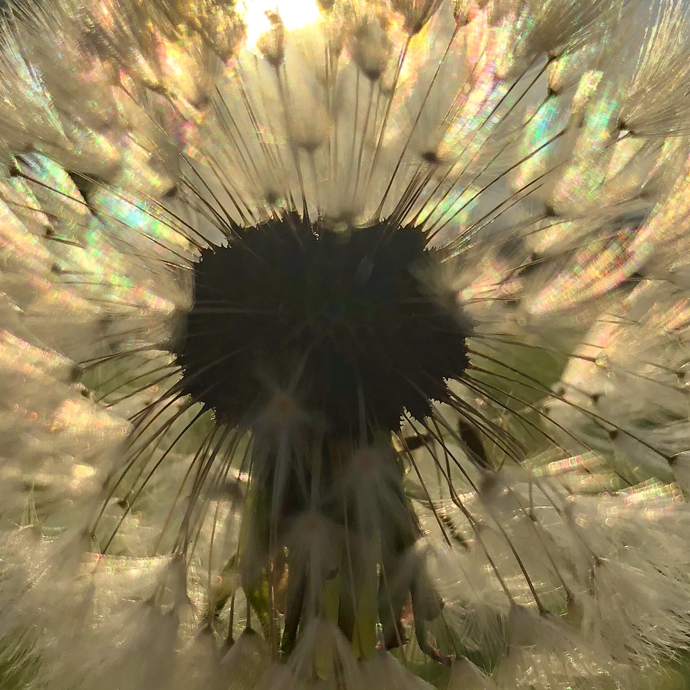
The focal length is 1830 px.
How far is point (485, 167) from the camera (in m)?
0.090
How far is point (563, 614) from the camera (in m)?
0.086
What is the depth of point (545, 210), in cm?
9.0
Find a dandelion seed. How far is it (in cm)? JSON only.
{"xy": [332, 325], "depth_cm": 8.1}
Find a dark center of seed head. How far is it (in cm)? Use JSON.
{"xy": [321, 326], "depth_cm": 8.1}
